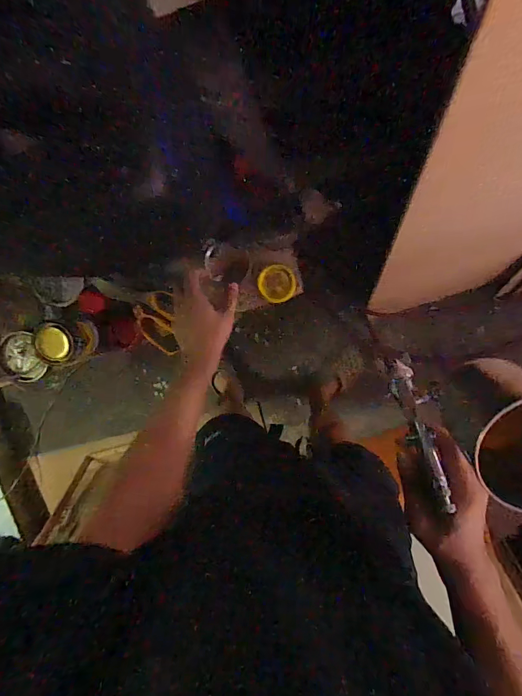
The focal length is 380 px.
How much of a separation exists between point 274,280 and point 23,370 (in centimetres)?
47.6

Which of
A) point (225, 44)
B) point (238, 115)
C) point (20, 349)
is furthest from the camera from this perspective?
point (20, 349)

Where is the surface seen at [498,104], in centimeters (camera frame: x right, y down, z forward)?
(32.4, -33.3, 51.7)

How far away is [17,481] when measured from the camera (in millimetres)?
1402

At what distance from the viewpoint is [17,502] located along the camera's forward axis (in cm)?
140.4

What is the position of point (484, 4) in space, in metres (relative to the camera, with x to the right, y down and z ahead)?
(0.284, -0.437, 0.482)

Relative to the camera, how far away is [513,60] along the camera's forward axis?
489mm

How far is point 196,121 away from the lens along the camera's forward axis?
1.838 ft

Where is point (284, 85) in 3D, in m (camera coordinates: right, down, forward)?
(0.034, -0.382, 0.551)

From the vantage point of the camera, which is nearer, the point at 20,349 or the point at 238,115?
the point at 238,115

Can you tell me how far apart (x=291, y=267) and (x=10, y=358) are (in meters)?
0.52

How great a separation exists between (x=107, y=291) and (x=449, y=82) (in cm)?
61.9

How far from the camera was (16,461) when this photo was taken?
144.5cm

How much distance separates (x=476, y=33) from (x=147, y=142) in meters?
0.47

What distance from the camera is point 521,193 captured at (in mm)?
526

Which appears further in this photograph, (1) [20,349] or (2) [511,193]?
(1) [20,349]

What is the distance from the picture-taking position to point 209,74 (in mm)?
529

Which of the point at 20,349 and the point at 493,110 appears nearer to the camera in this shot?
the point at 493,110

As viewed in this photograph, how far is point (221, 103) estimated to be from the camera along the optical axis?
1.819 feet

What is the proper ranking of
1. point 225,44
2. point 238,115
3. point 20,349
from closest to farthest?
point 225,44 → point 238,115 → point 20,349

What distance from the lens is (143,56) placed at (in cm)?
49.8

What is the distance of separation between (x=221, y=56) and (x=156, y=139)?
142 mm

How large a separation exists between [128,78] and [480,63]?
0.48 m
